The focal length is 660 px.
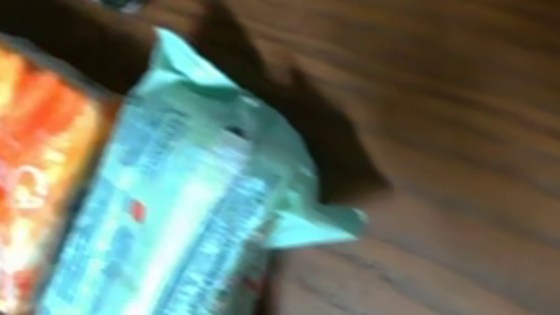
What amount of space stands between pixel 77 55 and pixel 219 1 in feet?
0.174

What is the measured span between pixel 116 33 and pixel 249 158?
0.077 m

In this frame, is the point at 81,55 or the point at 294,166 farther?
the point at 81,55

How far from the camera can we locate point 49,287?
0.193 metres

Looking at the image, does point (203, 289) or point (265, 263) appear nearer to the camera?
point (203, 289)

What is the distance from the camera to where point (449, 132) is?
0.176 m

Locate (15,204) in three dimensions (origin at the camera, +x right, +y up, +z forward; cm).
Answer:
(-7.7, -1.4, 18.8)

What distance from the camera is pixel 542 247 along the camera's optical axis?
16.8 cm

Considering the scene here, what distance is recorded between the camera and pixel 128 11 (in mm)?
207

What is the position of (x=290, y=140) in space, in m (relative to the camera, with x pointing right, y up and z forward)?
(0.003, 0.004, 0.174)

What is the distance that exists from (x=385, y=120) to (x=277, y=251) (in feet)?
0.160

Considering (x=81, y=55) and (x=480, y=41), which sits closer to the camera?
(x=480, y=41)

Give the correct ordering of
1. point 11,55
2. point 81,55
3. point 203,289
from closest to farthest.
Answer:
point 203,289 → point 11,55 → point 81,55

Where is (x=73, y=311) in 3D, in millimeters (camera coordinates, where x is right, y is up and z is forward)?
(-60, -45, 186)

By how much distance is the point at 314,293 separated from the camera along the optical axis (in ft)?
0.617

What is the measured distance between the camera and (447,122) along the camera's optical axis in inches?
6.96

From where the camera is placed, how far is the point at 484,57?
0.571 ft

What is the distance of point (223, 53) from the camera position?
19.9 centimetres

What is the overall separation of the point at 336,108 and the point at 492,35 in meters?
0.045

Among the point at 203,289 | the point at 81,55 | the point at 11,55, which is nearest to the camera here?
the point at 203,289

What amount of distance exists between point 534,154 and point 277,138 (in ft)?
0.215

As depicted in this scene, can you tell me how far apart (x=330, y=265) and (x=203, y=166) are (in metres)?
0.049

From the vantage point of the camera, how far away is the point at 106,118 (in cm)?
18.6
